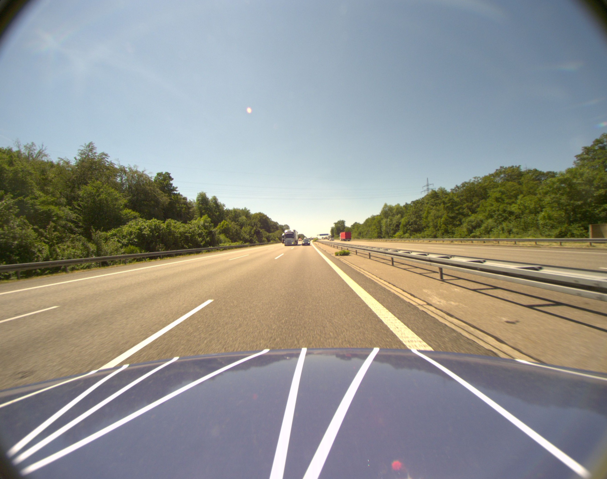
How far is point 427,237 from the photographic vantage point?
43.5m

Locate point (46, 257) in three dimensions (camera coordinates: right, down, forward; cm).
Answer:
(-1672, 99, 1382)

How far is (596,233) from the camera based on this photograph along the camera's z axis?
18.1 metres

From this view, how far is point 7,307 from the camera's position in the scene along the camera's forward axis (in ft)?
19.4

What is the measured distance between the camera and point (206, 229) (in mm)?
39345

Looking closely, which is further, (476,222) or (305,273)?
(476,222)

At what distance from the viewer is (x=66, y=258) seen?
15695 millimetres

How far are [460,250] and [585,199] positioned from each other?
13.7 meters

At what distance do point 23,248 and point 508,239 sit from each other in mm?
41083

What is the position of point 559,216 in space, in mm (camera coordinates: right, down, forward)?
(26557, -2619, 22245)

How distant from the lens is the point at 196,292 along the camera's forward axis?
279 inches

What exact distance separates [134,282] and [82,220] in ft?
127

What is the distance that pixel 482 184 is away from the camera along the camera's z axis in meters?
54.5

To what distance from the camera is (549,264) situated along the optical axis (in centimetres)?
992

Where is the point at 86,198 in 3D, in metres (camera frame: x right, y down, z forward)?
(-37.09, -7.35, 36.31)

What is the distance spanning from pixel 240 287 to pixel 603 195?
3975 cm

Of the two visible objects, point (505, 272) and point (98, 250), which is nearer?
point (505, 272)

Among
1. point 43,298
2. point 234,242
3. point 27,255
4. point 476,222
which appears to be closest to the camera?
point 43,298

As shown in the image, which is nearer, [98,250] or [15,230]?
[15,230]

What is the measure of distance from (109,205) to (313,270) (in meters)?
45.2

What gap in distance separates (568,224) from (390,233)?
40441 millimetres

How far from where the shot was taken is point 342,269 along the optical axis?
11.0m

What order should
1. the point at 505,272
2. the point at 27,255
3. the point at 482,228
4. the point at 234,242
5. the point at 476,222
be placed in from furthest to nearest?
the point at 234,242
the point at 476,222
the point at 482,228
the point at 27,255
the point at 505,272
